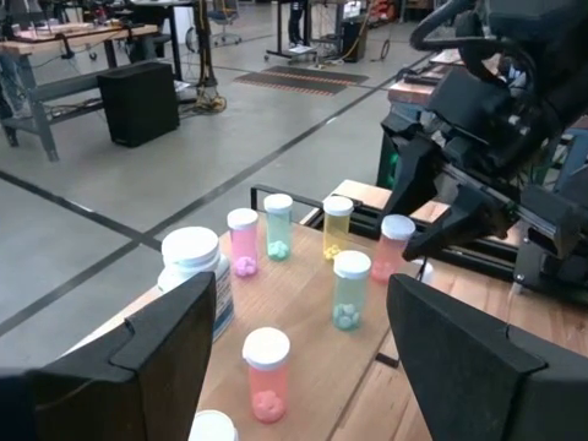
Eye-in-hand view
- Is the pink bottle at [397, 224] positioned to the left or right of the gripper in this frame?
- Right for the pink bottle at [397, 224].
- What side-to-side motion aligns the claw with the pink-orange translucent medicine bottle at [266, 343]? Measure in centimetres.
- Estimate: 1.4 cm left.
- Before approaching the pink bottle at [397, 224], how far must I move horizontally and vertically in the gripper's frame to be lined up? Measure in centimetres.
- Go 9.5 cm right and 6.1 cm down.
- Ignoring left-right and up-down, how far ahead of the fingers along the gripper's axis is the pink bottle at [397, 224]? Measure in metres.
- 0.221 m from the fingertips.
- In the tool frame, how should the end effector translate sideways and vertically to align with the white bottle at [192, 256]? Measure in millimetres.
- Shift 64 mm left and 55 mm down.
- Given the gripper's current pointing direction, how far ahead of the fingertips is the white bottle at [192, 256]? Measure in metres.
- It's 0.143 m.
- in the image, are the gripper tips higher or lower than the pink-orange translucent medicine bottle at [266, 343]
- The gripper tips are higher in the image.
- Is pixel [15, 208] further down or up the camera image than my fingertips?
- In the camera image, pixel [15, 208] appears further up.
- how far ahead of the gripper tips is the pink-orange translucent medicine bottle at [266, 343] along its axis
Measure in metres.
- Approx. 0.094 m.
